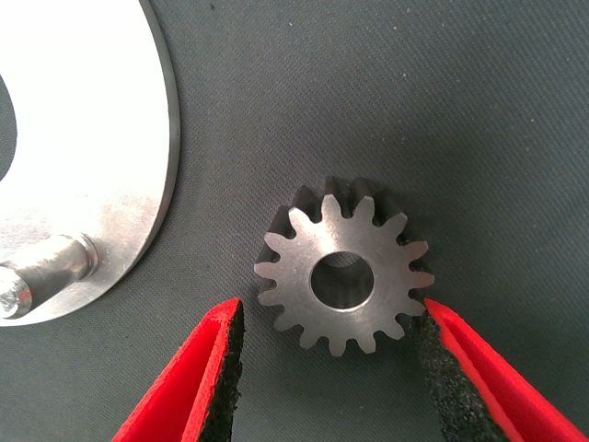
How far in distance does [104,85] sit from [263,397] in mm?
111

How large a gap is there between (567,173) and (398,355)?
7.3cm

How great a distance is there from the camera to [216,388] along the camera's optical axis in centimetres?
6.4

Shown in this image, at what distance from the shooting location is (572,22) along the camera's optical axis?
85 mm

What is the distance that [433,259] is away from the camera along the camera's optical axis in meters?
0.105

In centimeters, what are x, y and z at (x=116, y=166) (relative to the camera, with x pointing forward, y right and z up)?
(9.8, -5.0, 1.7)

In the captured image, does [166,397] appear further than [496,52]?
No

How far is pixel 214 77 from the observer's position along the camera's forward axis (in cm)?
9.5

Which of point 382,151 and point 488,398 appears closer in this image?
point 488,398

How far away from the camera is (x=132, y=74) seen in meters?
0.090

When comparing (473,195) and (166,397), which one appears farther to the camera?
(473,195)

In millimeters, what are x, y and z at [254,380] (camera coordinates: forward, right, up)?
(125, -15, -54)

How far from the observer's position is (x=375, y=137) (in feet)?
0.316

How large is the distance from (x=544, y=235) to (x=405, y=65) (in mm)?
62

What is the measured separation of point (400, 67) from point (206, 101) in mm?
52

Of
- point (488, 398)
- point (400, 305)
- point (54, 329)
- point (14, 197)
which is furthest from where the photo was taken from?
point (54, 329)

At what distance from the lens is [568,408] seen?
0.117 m

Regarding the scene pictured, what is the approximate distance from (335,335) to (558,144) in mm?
78

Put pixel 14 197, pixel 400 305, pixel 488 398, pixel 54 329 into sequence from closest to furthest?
pixel 488 398, pixel 400 305, pixel 14 197, pixel 54 329

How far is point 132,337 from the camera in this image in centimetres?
12.3

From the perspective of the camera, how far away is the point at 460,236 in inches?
4.04

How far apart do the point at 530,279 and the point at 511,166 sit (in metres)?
0.035

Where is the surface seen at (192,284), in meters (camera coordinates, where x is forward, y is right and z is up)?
(0.114, -0.034, -0.018)
